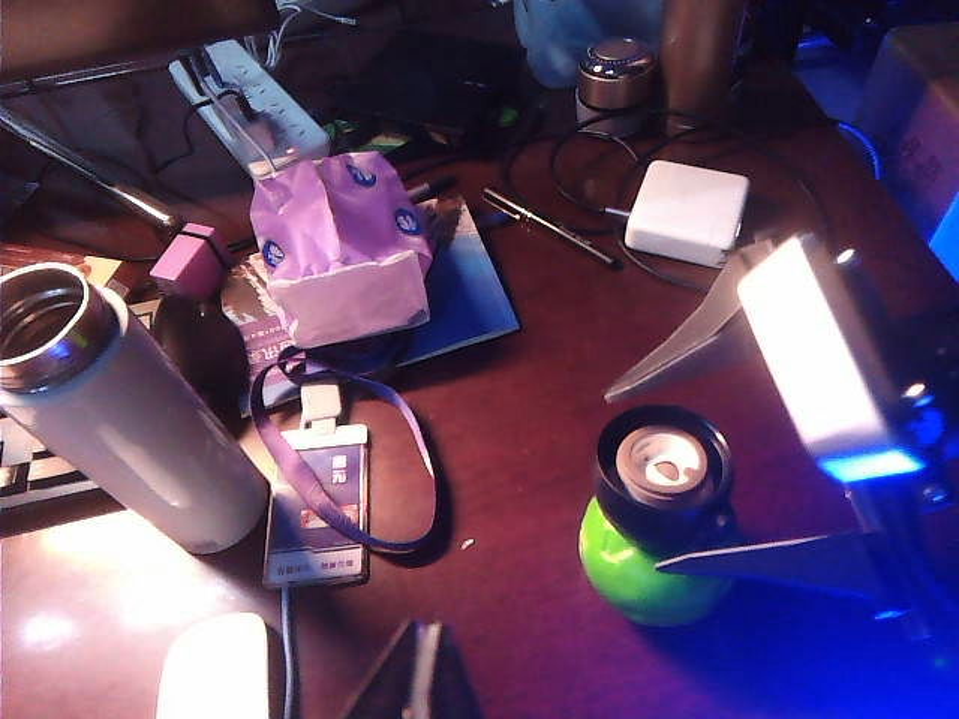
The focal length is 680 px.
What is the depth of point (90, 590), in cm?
41.6
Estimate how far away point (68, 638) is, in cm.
40.0
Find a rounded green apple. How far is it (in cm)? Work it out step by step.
Position in the image: (637, 566)
Opposite edges: (579, 537), (704, 616)
Size in pixels = √((704 - 579)² + (616 - 537)²) = 148 px
True size ≈ 7.1 cm
Distance from the camera = focal length · true size / size in pixels = 680 · 7.1 / 148 = 32.6 cm
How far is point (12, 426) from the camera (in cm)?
45.9
